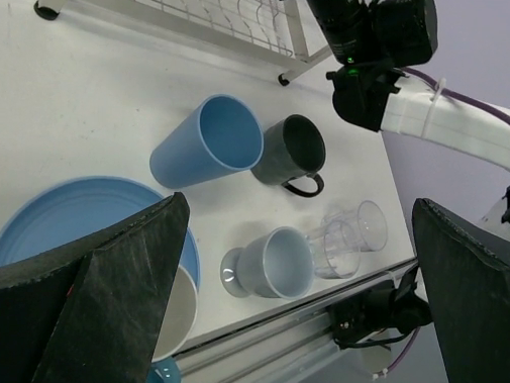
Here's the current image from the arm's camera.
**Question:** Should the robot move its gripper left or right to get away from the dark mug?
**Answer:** right

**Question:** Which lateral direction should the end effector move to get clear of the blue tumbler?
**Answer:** right

